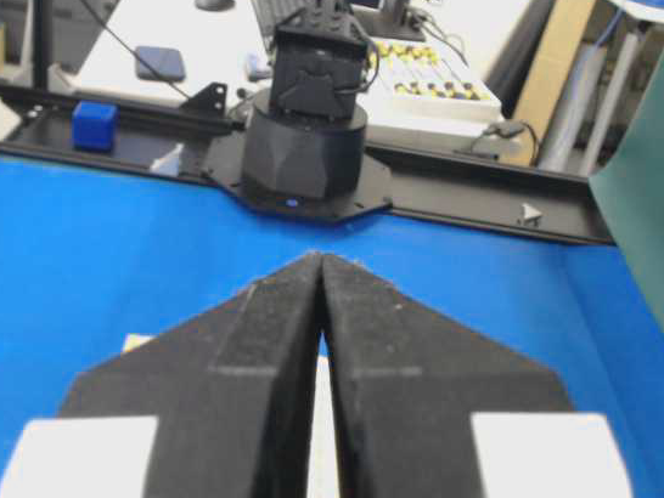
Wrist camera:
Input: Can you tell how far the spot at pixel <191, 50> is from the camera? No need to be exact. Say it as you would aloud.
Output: One hundred sixteen centimetres
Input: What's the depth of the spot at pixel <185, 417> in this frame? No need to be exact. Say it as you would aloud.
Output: Eight centimetres
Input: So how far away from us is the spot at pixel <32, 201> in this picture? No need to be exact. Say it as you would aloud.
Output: Seventy-two centimetres
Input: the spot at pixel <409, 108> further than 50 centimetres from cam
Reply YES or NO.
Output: YES
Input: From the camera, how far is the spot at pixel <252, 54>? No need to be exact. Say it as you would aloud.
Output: One hundred fifteen centimetres
